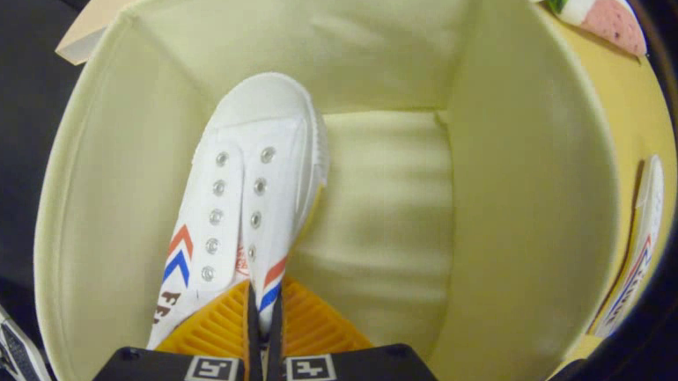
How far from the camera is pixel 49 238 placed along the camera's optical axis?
0.065 m

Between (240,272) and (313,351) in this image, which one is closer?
(313,351)

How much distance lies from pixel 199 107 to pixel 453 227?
0.693ft

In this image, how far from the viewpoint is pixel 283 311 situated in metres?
0.107

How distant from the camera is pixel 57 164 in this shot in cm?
7.0

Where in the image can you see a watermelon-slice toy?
(604, 8)

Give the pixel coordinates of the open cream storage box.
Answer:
(520,193)

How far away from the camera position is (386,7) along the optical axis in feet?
0.379

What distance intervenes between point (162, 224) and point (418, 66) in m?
0.196

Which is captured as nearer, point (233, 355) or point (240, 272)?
point (233, 355)

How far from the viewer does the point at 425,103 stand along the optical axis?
0.693 ft

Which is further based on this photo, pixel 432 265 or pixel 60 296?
pixel 432 265

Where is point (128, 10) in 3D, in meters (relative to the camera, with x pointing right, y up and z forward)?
(-0.105, 0.110, 0.088)

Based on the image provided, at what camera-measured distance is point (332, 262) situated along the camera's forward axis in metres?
0.198

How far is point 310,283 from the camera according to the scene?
0.194 m

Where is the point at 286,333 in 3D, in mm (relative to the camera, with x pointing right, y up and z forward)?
(-15, -62, 92)

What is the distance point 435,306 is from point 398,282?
3.9 cm

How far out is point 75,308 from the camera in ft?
0.234

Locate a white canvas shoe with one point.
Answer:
[245,193]

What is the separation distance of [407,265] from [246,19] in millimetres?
206
